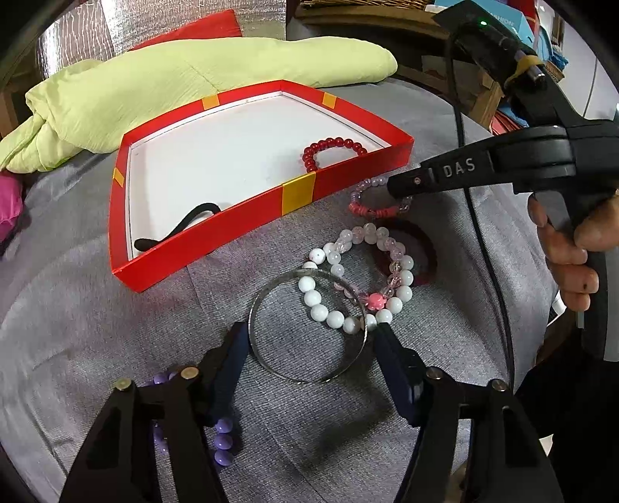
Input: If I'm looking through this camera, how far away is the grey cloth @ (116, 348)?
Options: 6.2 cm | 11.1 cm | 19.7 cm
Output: 11.1 cm
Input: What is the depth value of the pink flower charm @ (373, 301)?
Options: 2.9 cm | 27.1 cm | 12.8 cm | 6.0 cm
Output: 12.8 cm
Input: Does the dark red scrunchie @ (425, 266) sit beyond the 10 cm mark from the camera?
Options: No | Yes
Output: Yes
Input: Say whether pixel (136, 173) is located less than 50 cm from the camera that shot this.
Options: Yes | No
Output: Yes
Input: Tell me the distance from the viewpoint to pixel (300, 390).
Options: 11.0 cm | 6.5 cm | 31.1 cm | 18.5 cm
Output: 11.0 cm
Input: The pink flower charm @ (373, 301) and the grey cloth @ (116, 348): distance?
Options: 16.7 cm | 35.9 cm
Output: 16.7 cm
